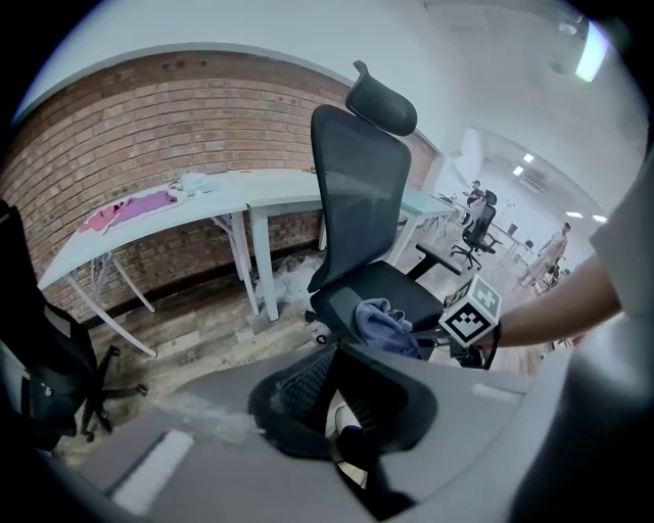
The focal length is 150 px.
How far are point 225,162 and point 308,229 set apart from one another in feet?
2.73

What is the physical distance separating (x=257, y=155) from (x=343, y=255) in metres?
0.82

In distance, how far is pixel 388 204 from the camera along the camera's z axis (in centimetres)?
56.4

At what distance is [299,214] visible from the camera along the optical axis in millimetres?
1207

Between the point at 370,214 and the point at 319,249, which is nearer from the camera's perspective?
the point at 370,214

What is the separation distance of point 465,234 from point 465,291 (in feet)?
8.80

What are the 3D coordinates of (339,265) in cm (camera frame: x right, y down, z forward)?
(2.2, -1.4, 49.9)

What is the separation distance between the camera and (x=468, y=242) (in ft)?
6.26

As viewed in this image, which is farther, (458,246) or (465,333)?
(458,246)

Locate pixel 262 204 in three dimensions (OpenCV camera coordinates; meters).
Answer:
(-0.213, -0.195, 0.419)

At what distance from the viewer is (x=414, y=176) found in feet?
6.29

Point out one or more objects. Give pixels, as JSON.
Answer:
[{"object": "red brick wall", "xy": [134, 134]}]

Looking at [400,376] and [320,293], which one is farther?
[320,293]

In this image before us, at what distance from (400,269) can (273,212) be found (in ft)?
4.85

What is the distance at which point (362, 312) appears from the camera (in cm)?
31.3

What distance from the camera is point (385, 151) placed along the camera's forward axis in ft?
1.43

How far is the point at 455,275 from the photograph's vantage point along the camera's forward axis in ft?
5.80

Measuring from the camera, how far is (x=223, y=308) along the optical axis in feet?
2.86
